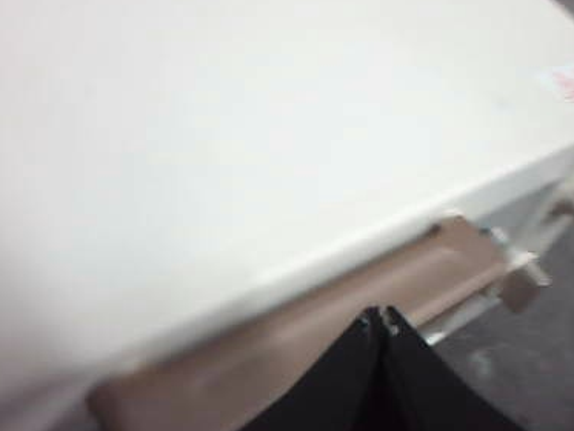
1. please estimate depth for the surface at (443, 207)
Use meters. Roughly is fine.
0.24m
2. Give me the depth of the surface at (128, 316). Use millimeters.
177mm
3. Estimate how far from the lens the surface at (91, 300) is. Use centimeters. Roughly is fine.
18cm
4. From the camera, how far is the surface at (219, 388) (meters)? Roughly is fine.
0.18m
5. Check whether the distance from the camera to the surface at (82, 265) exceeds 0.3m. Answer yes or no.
no
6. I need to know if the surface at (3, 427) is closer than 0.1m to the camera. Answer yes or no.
no
